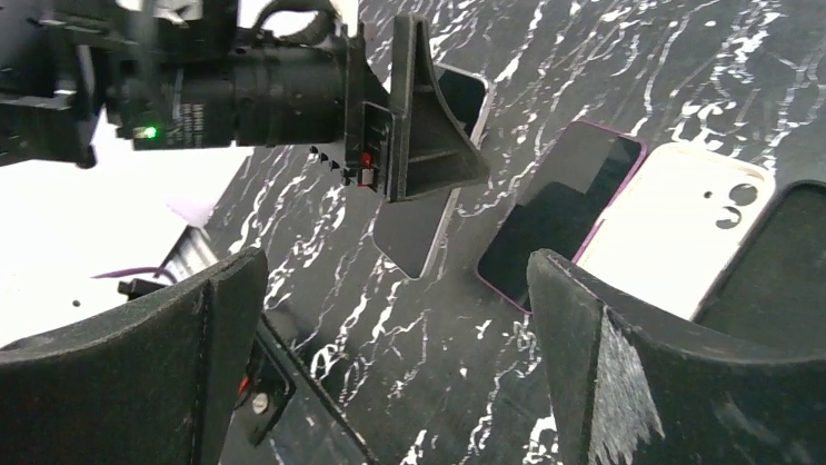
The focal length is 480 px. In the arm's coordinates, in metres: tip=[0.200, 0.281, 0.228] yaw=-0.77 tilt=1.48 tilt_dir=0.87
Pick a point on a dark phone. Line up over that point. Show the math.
Dark phone: pixel (411, 220)
Spot straight below the gripper: (620, 383)
Offset right in the image ≈ -0.143 m
Offset up in the image ≈ 0.160 m
Image right, in the arm's axes = (cos(yaw), sin(yaw)) = (cos(-0.77), sin(-0.77)) = (0.718, -0.696)
Image up, in the arm's axes = (-sin(yaw), cos(yaw)) = (0.696, 0.718)
Move = offset right * image right + offset up * image up = -0.143 * (0.718, -0.696) + 0.160 * (0.696, 0.718) = (0.009, 0.214) m
Goal = tip + move = (0.200, 0.281) + (0.009, 0.214) = (0.209, 0.495) m
Length of the move = sqrt(0.009^2 + 0.214^2) = 0.214 m
Lined up already (within 0.02 m)? 0.214 >= 0.02, so no
